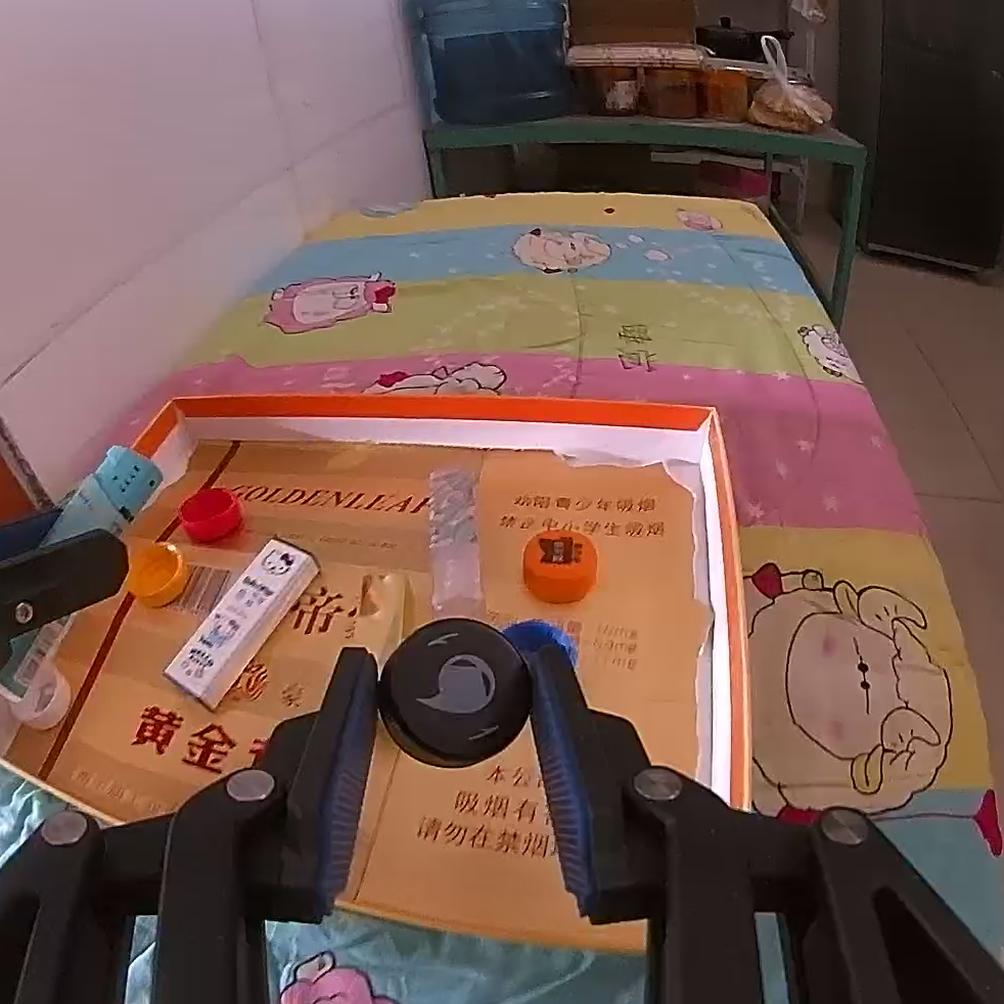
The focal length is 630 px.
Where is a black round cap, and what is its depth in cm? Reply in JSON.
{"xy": [454, 690], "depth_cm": 11.0}
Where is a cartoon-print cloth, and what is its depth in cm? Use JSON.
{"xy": [647, 298], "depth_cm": 43.0}
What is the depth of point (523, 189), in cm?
174.2
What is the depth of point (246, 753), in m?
0.212
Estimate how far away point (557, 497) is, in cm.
28.7
